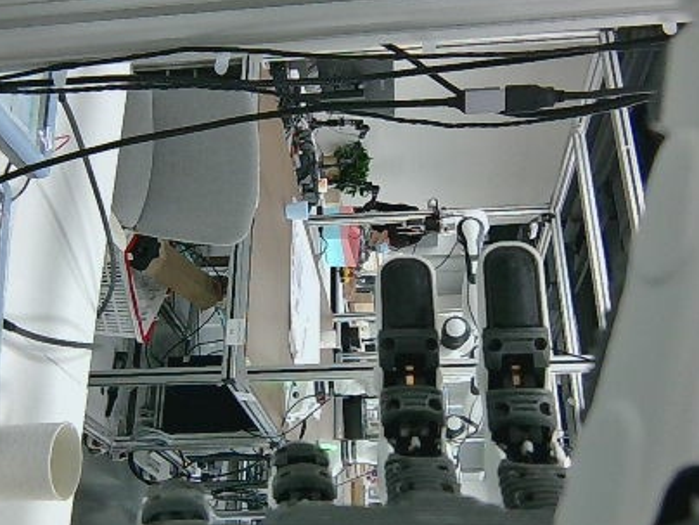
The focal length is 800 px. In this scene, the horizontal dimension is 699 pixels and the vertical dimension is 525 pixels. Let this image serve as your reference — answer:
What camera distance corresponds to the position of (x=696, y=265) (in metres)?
0.072

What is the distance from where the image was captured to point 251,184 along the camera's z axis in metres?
1.837

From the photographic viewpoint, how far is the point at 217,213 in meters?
1.787

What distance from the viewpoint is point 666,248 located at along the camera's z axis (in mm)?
75

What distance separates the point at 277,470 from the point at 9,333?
81.9 centimetres

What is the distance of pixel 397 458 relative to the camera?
0.196 metres

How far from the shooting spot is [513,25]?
0.478 m

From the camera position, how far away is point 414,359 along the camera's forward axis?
0.215 metres

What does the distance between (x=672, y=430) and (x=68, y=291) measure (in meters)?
1.107

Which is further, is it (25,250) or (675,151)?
(25,250)

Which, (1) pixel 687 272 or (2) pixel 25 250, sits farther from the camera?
(2) pixel 25 250

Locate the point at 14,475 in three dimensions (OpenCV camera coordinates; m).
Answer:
(-0.345, 0.220, 0.814)

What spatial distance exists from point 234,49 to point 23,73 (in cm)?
13.9

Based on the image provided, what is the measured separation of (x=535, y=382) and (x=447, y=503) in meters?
0.109

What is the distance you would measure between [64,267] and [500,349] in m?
0.975

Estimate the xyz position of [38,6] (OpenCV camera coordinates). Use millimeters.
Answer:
(-191, -158, 497)

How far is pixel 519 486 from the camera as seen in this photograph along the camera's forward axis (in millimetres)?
187

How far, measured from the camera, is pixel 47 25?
49.5 centimetres

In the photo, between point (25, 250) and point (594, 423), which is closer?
point (594, 423)

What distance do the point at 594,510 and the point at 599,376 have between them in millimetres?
13

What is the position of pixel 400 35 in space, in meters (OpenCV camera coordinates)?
(0.030, -0.135, 0.483)
